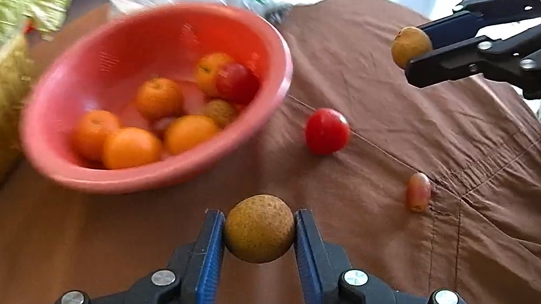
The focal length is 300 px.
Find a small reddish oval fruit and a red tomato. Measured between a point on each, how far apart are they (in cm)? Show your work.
Small reddish oval fruit: at (419, 185), depth ~ 17.5 cm
Red tomato: at (326, 132), depth ~ 19.3 cm
Gap across the image ~ 6.9 cm
Depth gap = 19.3 - 17.5 = 1.8 cm
Straight-line distance = sqrt(gap across the image**2 + depth gap**2) = sqrt(6.9**2 + 1.8**2) = 7.1 cm
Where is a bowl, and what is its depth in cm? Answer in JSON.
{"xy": [101, 72], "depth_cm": 24.1}
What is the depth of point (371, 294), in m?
0.067
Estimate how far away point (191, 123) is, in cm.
19.1
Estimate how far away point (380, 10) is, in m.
0.356
